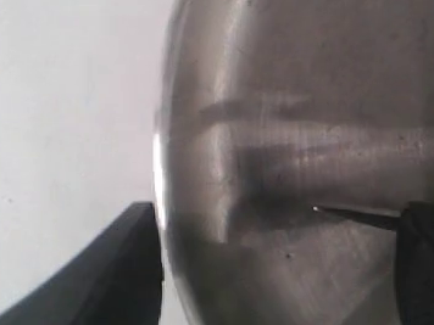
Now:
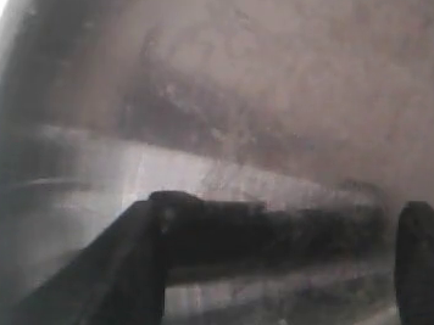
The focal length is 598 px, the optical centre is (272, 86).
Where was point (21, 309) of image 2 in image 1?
on the gripper
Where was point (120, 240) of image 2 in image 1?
on the gripper
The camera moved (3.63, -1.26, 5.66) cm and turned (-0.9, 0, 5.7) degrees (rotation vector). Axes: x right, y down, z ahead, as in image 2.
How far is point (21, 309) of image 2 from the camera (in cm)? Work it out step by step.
Same point in image 1: it moves with the camera, so can't triangulate
Depth ≈ 7.9 cm
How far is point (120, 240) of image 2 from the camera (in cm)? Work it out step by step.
Same point in image 1: it moves with the camera, so can't triangulate
Depth ≈ 9.8 cm
